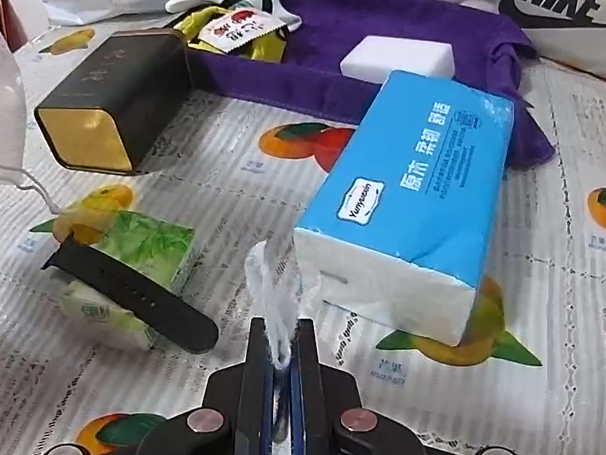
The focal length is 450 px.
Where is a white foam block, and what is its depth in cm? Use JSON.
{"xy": [374, 57], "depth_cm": 33.7}
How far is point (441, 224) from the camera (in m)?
0.194
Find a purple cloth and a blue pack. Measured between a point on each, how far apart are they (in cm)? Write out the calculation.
Purple cloth: pixel (338, 14), depth ≈ 47.3 cm
Blue pack: pixel (395, 235), depth ≈ 19.2 cm
Gap in the image plane ≈ 23.8 cm
Depth gap = 47.3 - 19.2 = 28.1 cm
Straight-line distance = sqrt(gap in the image plane^2 + depth gap^2) = sqrt(23.8^2 + 28.1^2) = 36.8 cm
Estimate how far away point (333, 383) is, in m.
0.095
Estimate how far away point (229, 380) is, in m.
0.094
